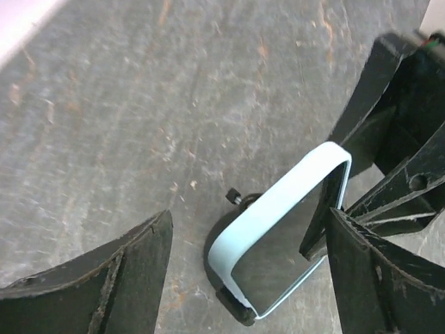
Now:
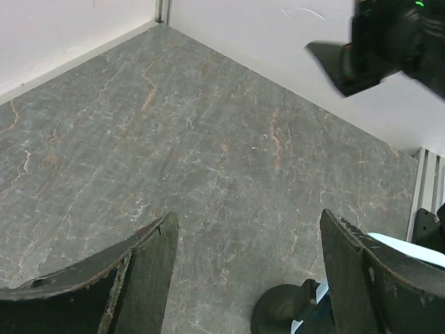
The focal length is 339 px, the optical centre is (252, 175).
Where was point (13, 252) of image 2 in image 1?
[56, 211]
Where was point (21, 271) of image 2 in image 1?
[67, 229]
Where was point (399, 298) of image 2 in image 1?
on the gripper
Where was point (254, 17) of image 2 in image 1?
out of view
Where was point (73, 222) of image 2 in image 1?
[106, 171]
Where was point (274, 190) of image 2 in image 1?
[328, 95]
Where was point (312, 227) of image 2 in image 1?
hidden
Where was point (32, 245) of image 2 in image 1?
[71, 201]
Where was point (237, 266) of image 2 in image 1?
hidden
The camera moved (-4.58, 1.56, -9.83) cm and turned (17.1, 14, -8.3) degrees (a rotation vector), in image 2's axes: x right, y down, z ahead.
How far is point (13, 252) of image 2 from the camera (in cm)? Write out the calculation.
In image 1: (56, 211)
Lens distortion: small
Without the rotation = (56, 211) rotated by (-17.1, -14, 8.3) degrees = (-112, 294)
Disparity in x = -112 - 13 = -125 px
Pixels from centre = -112 - 252 = -364 px
Depth = (focal length * move right - pixels from centre * move ahead) / disparity = (339 * (-4.58) - (-364) * (-9.83)) / (-125) = (-1552.62 - 3578.12) / (-125) = -5130.74 / (-125) = 41.0 cm
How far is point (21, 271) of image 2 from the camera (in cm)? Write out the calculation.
In image 1: (67, 229)
Lens distortion: small
Without the rotation = (67, 229) rotated by (-17.1, -14, 8.3) degrees = (-105, 321)
Disparity in x = -105 - 21 = -126 px
Pixels from centre = -105 - 252 = -357 px
Depth = (focal length * move right - pixels from centre * move ahead) / disparity = (339 * (-4.58) - (-357) * (-9.83)) / (-126) = (-1552.62 - 3509.31) / (-126) = -5061.93 / (-126) = 40.2 cm
